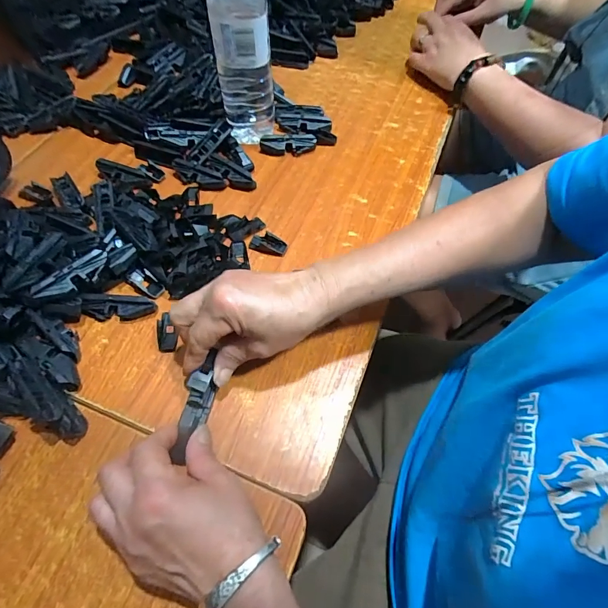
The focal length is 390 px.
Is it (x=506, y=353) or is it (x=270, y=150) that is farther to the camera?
(x=270, y=150)

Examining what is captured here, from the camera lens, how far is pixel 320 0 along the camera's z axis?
0.658 meters

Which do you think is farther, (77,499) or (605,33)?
(605,33)

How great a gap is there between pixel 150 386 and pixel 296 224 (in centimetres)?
23.7

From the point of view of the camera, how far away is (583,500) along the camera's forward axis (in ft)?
0.581

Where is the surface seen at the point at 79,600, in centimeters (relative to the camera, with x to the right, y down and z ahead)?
(-15.9, 21.1, 27.4)

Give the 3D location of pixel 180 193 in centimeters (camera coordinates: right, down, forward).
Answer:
(-15.3, -13.7, 48.0)

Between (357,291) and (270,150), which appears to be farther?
(270,150)

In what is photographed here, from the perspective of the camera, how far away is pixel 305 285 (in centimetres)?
30.6

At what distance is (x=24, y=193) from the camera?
0.472 meters

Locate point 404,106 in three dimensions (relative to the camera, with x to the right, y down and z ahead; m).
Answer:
(0.150, -0.294, 0.576)

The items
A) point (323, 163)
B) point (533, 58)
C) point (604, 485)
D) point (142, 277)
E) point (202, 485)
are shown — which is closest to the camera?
point (604, 485)

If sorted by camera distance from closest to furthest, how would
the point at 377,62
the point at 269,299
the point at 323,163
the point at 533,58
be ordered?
1. the point at 269,299
2. the point at 323,163
3. the point at 377,62
4. the point at 533,58

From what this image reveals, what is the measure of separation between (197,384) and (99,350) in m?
0.119

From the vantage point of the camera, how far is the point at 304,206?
18.43 inches

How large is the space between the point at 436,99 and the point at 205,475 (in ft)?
1.933

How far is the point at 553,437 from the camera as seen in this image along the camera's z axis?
20.6 centimetres

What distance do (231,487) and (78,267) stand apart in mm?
249

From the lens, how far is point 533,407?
0.727 feet

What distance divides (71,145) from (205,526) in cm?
52.7

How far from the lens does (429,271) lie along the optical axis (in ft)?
1.028

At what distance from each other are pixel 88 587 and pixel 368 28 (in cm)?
86.3

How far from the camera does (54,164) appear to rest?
0.514 metres
